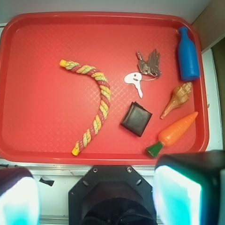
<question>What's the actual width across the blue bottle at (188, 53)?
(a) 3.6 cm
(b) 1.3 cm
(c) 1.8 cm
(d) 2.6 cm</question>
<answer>(a)</answer>
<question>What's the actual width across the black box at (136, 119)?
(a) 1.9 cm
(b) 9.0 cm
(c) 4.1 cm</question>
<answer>(c)</answer>
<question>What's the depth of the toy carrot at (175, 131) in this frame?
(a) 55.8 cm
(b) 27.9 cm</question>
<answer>(b)</answer>
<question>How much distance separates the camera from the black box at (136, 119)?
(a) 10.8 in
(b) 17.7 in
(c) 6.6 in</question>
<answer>(a)</answer>
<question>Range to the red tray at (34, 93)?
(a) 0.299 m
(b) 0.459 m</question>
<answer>(a)</answer>
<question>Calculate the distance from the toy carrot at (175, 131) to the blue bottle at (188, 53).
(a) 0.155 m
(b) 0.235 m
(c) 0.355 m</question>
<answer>(a)</answer>
